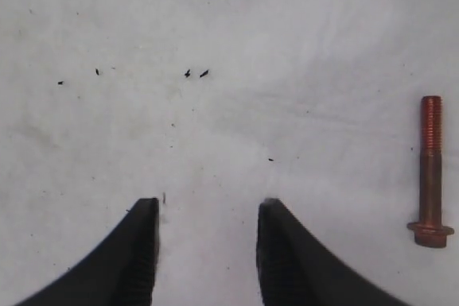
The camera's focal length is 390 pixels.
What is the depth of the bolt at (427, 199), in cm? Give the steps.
True span ~ 6.8 cm
Edges: (420, 113), (432, 247)
Span in the image = sqrt((432 - 420)**2 + (247 - 113)**2) = 135 px
Distance from the camera = focal length * true span / span in the image = 390 * 6.8 / 135 = 19.6 cm
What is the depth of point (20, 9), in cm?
21.6
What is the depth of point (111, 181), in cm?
21.5
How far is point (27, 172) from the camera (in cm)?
21.9
